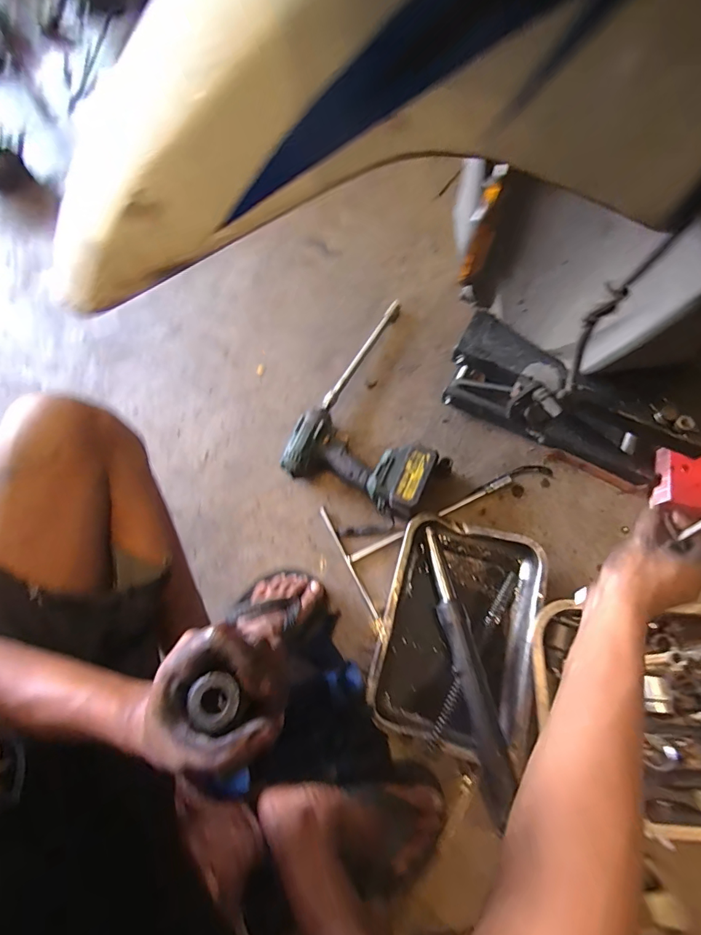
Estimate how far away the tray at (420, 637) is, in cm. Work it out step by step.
Endpoints: (497, 530), (446, 754)
True size ≈ 33.6 cm
Size in pixels = √((497 - 446)² + (754 - 530)²) = 230 px
Focal length ≈ 420 px
Depth = focal length · true size / size in pixels = 420 · 33.6 / 230 = 61.4 cm
